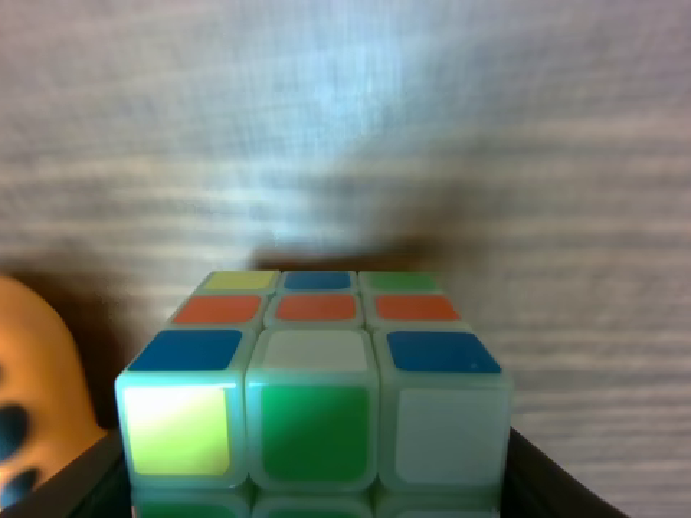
From the lens, the colour cube at 315,403 is about 6.3 centimeters away.
The distance from the camera to the surface at 123,487 is 6.3 centimeters.
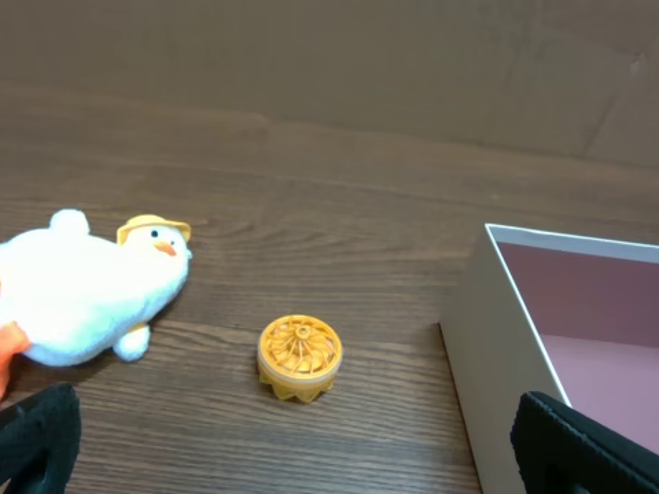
From the lens, the yellow disc at 298,358 is about 26.5 centimeters away.
The distance from the camera to the duck at 78,297 is 22.8 centimeters.
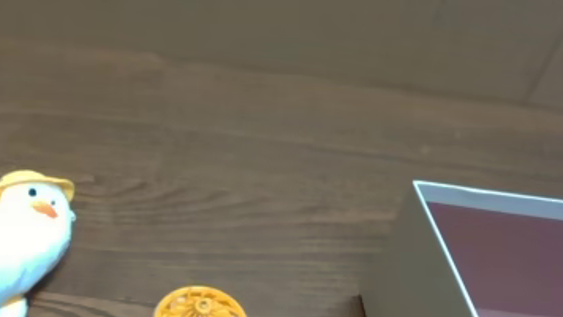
From the lens, the surface at 467,229 is about 30.2 centimeters away.
The distance from the camera to the surface at 473,297 is 34.1 centimeters.
